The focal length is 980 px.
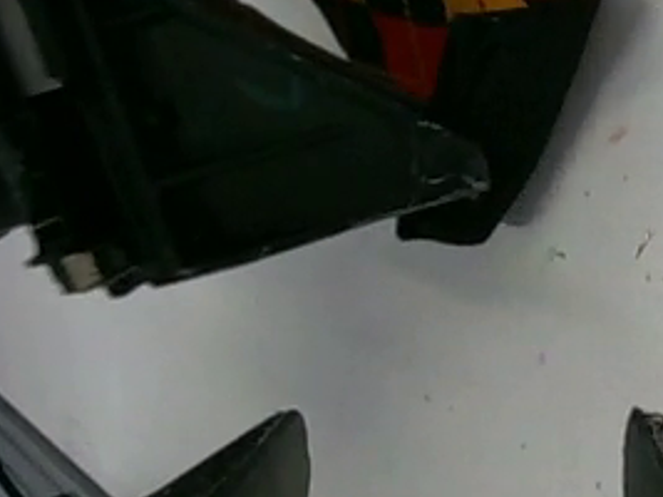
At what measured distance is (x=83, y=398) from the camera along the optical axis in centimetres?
61.7

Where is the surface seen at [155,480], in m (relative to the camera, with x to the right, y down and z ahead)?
(-0.093, 0.125, 0.538)

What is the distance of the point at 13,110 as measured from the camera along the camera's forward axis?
0.240 m

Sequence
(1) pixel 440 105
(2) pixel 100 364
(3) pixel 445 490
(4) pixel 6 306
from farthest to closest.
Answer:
(4) pixel 6 306, (2) pixel 100 364, (3) pixel 445 490, (1) pixel 440 105

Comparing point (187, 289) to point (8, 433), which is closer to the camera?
point (187, 289)

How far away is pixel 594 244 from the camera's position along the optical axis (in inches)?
9.76

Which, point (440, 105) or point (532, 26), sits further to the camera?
point (440, 105)

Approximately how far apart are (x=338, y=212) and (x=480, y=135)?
0.135 ft

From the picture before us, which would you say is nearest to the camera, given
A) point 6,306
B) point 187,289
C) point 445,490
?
point 445,490

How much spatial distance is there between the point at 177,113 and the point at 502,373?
117mm

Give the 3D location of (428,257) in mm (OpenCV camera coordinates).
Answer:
(31, 3, 309)

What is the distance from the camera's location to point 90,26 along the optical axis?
23.9 centimetres

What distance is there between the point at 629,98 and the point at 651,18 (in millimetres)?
19

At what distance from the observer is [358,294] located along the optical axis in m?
0.344

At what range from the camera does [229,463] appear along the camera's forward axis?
12.3cm

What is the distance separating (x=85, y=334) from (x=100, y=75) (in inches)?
14.71

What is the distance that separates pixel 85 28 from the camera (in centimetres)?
23.9

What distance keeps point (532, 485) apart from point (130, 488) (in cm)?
34.8

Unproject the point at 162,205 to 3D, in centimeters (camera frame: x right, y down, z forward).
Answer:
(-4.0, -1.0, 24.9)

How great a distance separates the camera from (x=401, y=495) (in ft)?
1.118

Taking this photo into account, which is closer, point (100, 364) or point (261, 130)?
point (261, 130)

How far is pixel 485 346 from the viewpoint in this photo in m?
0.290

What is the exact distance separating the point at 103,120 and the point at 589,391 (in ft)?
0.460
